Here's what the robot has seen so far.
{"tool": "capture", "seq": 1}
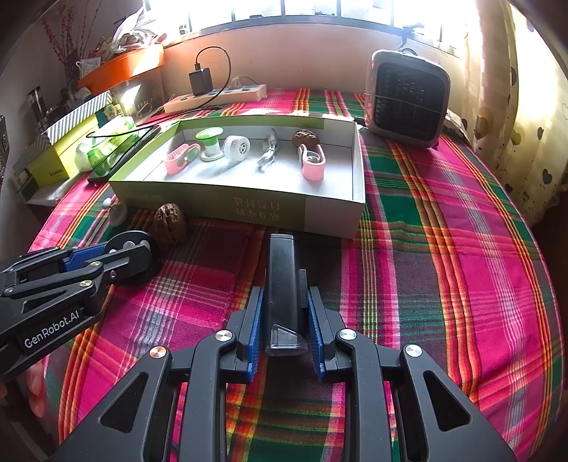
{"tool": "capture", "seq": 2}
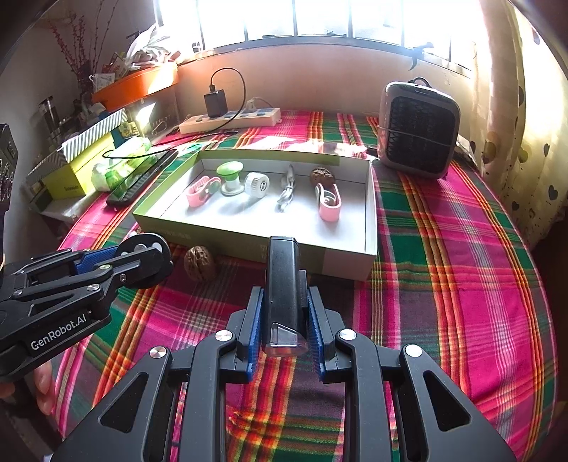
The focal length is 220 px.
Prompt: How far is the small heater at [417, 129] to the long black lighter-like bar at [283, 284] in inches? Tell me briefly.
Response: Just about 10.5 inches.

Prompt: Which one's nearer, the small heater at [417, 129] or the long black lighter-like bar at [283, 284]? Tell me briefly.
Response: The long black lighter-like bar, by the look of it.

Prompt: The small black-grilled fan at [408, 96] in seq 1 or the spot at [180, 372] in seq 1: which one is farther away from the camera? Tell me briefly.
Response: The small black-grilled fan at [408, 96] in seq 1 lies farther out.

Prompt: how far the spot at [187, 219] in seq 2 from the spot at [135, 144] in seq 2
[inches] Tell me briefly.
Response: My estimate is 11.1 inches.

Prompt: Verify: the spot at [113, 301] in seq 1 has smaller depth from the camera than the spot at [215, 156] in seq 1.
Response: yes

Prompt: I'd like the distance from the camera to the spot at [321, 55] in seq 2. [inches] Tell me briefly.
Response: 15.9 inches, roughly.

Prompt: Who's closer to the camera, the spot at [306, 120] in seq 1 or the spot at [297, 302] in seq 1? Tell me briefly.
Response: Looks like the spot at [297, 302] in seq 1.

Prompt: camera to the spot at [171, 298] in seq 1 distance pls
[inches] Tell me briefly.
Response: Its depth is about 5.1 inches.

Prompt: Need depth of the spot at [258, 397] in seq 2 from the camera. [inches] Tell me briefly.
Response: 4.5 inches, roughly.

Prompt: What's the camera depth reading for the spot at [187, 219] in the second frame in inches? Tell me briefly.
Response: I'd estimate 9.3 inches.

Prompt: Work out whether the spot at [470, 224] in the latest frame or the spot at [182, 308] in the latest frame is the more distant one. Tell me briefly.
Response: The spot at [470, 224] in the latest frame.

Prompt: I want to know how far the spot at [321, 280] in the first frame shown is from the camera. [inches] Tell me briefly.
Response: Depth: 5.4 inches.

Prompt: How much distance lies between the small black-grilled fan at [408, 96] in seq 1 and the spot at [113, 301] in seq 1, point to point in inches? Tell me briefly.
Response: Estimated: 14.9 inches.

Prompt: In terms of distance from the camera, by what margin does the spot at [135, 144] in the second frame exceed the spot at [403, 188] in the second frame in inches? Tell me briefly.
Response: Just about 3.6 inches.

